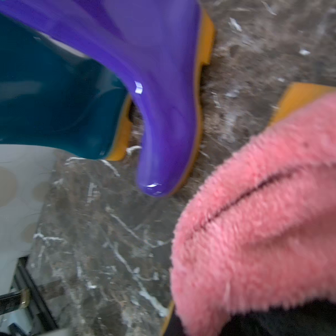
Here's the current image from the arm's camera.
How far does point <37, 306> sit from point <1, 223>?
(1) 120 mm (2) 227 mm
(2) 227 mm
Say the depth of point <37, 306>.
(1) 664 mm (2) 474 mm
(2) 474 mm
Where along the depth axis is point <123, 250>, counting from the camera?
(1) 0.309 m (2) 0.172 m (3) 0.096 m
(1) 0.309 m
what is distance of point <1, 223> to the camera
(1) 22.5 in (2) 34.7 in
(1) 22.5 in
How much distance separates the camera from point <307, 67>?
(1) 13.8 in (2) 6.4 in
(2) 6.4 in
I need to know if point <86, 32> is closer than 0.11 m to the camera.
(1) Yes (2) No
(2) No
